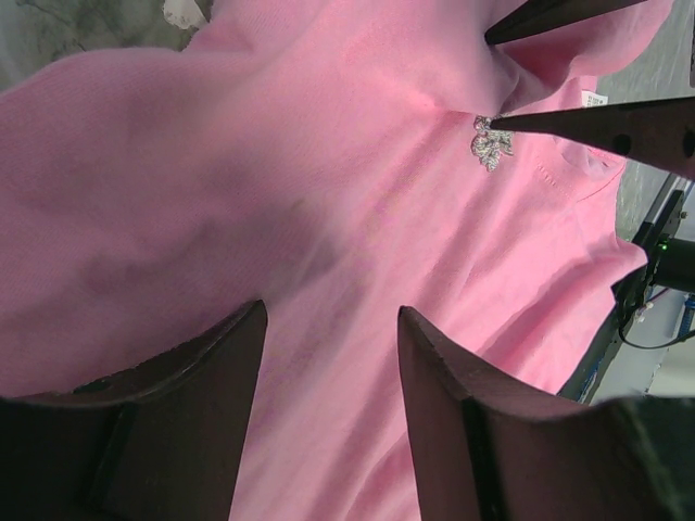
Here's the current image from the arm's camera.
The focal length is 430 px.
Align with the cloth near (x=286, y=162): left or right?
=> left
